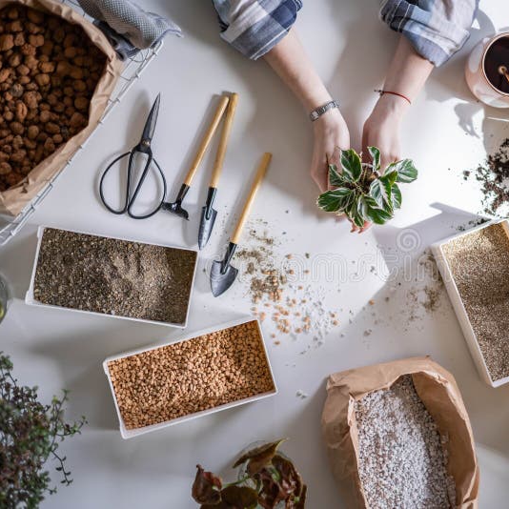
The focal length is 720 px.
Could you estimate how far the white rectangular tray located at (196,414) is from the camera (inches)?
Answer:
38.3 inches.
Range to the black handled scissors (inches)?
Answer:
39.3 inches.
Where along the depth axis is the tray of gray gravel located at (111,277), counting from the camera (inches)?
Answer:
38.7 inches.
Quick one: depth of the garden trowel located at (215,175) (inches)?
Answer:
39.6 inches.
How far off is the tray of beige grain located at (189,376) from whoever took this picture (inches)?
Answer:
39.2 inches.
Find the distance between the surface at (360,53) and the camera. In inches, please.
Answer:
41.6 inches.
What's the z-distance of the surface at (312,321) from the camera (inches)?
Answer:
40.9 inches.
